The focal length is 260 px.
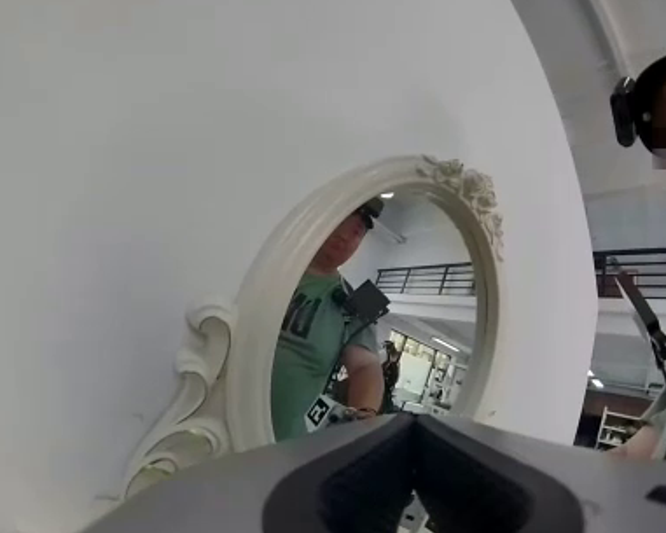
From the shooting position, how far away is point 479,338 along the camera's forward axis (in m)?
0.536

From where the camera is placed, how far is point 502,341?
513mm

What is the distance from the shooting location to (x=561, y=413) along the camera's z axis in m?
0.801

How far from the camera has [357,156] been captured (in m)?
0.411

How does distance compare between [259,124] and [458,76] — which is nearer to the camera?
[259,124]

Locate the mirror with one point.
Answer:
(245, 336)

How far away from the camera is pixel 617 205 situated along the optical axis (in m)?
3.453

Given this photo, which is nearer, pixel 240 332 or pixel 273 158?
pixel 240 332

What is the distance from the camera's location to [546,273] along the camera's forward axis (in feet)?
2.391

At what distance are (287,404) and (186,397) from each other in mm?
128

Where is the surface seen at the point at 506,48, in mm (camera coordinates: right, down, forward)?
(628, -928, 755)

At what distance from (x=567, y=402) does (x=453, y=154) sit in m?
1.286

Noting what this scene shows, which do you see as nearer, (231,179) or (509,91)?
(231,179)

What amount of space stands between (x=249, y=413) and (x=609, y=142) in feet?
22.047

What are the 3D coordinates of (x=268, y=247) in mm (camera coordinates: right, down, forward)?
(-79, -24, 333)

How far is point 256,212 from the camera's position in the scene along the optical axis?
1.121 ft

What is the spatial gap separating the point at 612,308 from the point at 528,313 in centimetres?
376.4

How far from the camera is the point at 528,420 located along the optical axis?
602 millimetres
